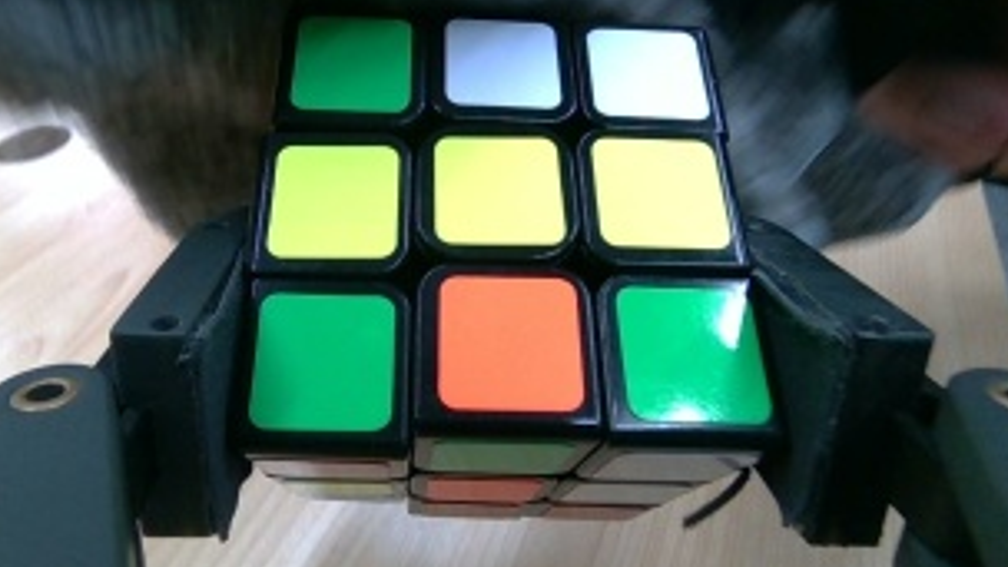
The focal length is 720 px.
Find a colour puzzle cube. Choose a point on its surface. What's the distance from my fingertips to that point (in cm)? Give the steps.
Where the fingertips would meet: at (468, 293), depth ≈ 11.4 cm
Colour puzzle cube: at (502, 369), depth ≈ 8.0 cm
Ahead = object depth − fingertip depth = 8.0 − 11.4 = -3.4 cm
Right of the fingertips ≈ 0.1 cm
Down from the fingertips ≈ 0.6 cm
Straight-line distance = √(ahead² + right² + down²) = √((-3.4)² + 0.1² + 0.6²) = 3.5 cm
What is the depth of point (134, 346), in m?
0.07
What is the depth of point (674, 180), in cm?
9.0
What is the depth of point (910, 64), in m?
0.15
